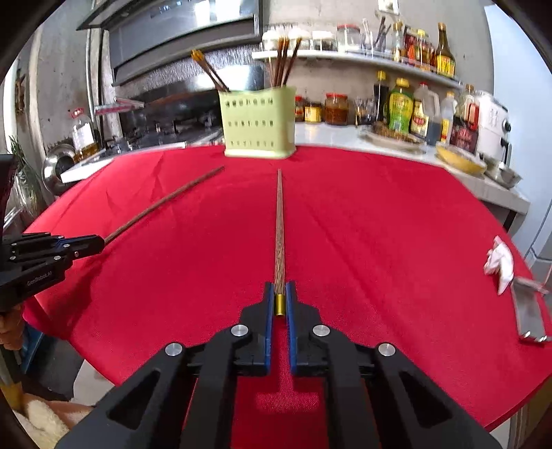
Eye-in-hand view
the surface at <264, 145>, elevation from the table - 2.0 centimetres.
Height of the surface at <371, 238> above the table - 0.0 centimetres.
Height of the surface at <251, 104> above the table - 10.2 centimetres.
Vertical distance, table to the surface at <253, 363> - 5.2 centimetres.
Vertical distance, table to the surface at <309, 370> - 4.9 centimetres.
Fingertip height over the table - 1.7 centimetres.
